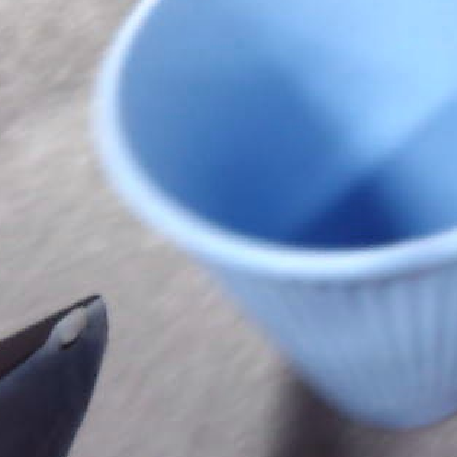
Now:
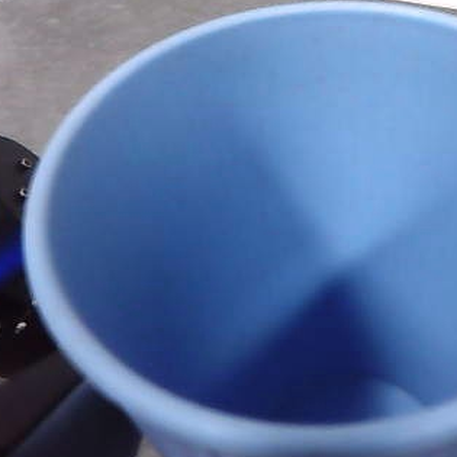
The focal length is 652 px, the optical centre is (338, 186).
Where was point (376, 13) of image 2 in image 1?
moved
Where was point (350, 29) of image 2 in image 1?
moved
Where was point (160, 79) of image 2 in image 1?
moved
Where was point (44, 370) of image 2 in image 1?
on the gripper
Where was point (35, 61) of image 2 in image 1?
out of view
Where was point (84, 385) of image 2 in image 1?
on the gripper
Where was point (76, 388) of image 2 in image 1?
on the gripper
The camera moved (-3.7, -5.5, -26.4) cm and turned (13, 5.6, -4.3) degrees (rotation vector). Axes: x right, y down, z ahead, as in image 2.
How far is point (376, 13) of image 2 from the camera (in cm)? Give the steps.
Match in image 1: it moved, so can't triangulate
Estimated depth ≈ 10.8 cm
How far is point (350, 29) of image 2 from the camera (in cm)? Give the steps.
Match in image 1: it moved, so can't triangulate
Estimated depth ≈ 11.2 cm
